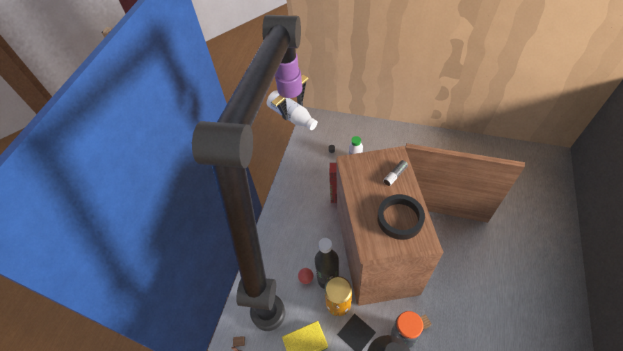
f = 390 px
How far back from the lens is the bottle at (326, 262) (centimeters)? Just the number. 92.7
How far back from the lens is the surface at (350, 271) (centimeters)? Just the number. 107.1
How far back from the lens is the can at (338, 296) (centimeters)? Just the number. 92.5
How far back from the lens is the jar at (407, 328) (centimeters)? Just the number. 87.6
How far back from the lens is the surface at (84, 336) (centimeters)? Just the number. 194.8
